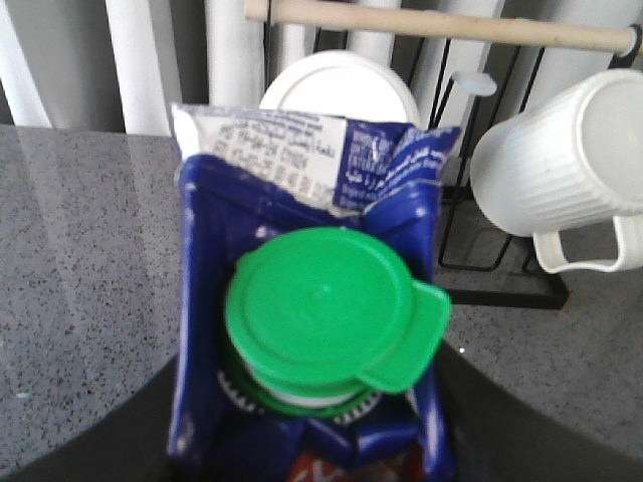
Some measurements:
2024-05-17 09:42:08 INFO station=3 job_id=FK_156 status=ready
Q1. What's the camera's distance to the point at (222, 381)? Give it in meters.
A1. 0.079

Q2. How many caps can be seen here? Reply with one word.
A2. One

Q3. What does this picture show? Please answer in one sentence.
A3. A blue pouch with a green cap is held up close to the camera above a speckled grey surface, with a white mug hanging on a dark rack behind it.

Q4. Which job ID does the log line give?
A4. The job ID is FK_156.

